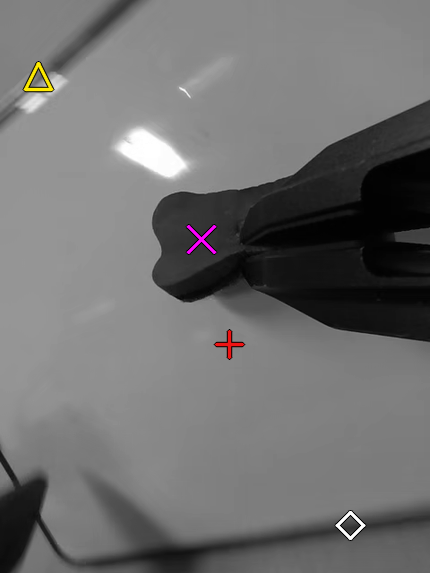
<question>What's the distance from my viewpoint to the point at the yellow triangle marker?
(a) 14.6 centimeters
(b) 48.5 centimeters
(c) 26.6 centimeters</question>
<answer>a</answer>
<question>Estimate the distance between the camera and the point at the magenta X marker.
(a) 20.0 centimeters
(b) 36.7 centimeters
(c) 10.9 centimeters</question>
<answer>c</answer>
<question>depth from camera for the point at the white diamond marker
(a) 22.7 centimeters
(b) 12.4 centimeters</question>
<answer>b</answer>
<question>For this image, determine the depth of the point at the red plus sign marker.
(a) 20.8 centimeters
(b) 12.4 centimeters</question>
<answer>b</answer>
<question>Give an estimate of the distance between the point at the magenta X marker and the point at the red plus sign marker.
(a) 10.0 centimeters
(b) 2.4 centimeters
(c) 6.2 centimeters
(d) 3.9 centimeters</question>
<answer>d</answer>
